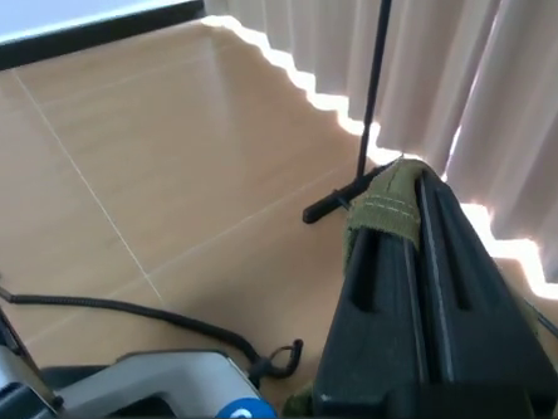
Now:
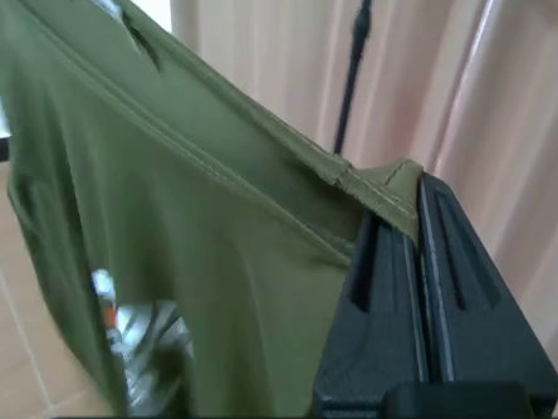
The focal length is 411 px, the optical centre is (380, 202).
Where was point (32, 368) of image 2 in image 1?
[124, 241]
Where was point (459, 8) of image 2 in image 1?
out of view
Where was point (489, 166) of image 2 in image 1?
out of view
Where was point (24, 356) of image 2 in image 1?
[116, 232]
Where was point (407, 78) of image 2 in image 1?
out of view
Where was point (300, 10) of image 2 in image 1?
out of view
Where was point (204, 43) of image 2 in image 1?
out of view
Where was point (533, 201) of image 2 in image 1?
out of view
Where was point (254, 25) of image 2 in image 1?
out of view
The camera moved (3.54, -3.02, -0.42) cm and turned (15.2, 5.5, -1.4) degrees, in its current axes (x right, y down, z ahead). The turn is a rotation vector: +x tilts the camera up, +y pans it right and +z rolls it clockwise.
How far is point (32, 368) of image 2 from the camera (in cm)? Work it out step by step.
Same point in image 1: (124, 241)
Lens distortion: too large to triangulate
Depth ≈ 90.7 cm
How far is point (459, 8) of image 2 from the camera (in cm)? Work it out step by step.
Same point in image 1: out of view, so can't triangulate
Depth ≈ 75.0 cm
